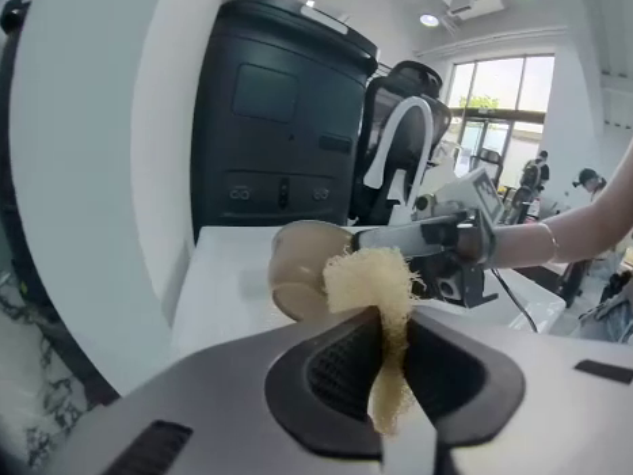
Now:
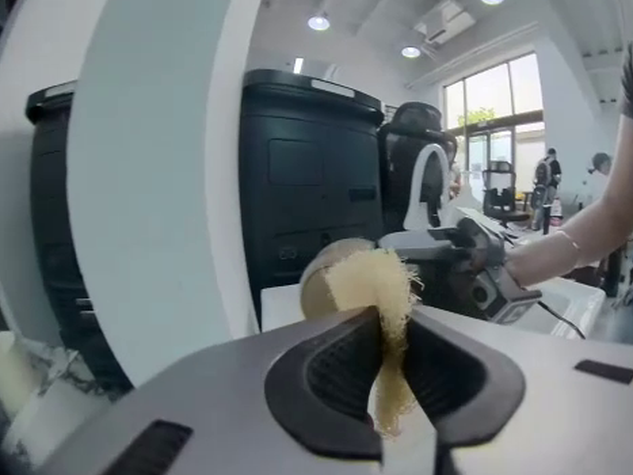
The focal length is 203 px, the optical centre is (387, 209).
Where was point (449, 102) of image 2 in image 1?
[455, 81]
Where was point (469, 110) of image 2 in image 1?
[473, 94]
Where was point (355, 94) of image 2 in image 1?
[349, 31]
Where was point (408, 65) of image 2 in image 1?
[423, 33]
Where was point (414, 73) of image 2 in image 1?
[427, 43]
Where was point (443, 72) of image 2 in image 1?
[457, 49]
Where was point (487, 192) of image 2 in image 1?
[470, 176]
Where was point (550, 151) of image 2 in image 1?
[543, 154]
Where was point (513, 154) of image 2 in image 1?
[505, 147]
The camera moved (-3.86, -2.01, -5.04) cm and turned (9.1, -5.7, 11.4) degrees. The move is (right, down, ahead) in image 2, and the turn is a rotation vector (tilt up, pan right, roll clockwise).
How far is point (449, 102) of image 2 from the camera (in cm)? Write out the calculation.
Same point in image 1: (455, 81)
Lens distortion: too large to triangulate
Depth by eye ≈ 576.5 cm
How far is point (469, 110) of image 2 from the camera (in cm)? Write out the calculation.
Same point in image 1: (473, 94)
Lens distortion: too large to triangulate
Depth by eye ≈ 519.1 cm
